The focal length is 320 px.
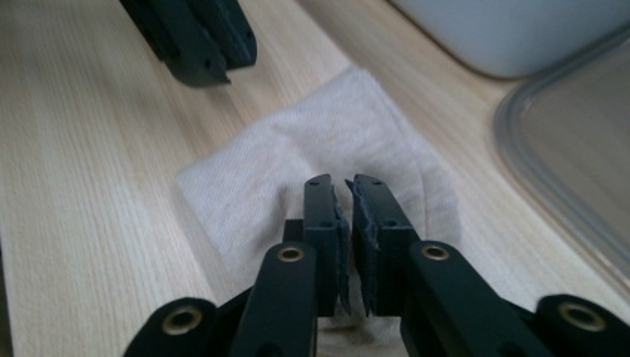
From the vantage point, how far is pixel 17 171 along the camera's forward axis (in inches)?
5.74

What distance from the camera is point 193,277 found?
123 millimetres

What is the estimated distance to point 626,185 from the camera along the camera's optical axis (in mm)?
136

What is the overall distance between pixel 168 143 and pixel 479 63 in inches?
6.10

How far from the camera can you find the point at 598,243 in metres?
0.12

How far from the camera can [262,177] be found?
10.5cm

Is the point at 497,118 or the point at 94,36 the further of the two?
the point at 94,36

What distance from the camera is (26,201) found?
0.14 meters

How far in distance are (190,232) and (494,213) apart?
0.409 ft

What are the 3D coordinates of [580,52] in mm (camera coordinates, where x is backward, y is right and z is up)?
(-164, 136, 64)

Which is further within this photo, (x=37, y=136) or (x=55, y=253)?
(x=37, y=136)

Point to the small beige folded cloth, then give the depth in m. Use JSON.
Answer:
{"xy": [312, 159], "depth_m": 0.105}

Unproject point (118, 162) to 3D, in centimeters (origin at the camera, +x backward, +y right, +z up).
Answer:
(-14.7, -9.0, 0.7)

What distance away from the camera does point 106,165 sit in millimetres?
147

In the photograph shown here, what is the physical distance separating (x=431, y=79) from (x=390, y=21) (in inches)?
1.89

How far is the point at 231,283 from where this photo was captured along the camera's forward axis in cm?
11.6

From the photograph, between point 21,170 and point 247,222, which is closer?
point 247,222

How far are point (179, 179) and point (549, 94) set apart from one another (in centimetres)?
18.0
